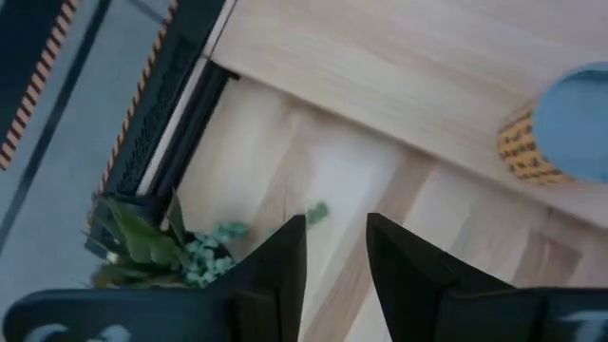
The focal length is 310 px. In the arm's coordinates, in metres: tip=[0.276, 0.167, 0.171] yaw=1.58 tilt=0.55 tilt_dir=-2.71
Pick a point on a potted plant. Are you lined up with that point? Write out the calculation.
Potted plant: pixel (172, 257)
Spot straight below the gripper: (366, 223)
Offset right in the image: about -0.145 m
Offset up in the image: about -0.027 m
Image right, in the arm's axes = (cos(yaw), sin(yaw)) = (cos(1.58), sin(1.58)) = (-0.009, 1.000)
Image up, in the arm's axes = (-sin(yaw), cos(yaw)) = (-1.000, -0.009)
Move = offset right * image right + offset up * image up = -0.145 * (-0.009, 1.000) + (-0.027) * (-1.000, -0.009) = (0.028, -0.145) m
New position = tip + move = (0.276, 0.167) + (0.028, -0.145) = (0.304, 0.022) m
Length of the move = sqrt(0.028^2 + (-0.145)^2) = 0.148 m
Lined up (within 0.02 m)? 0.148 >= 0.02, so no
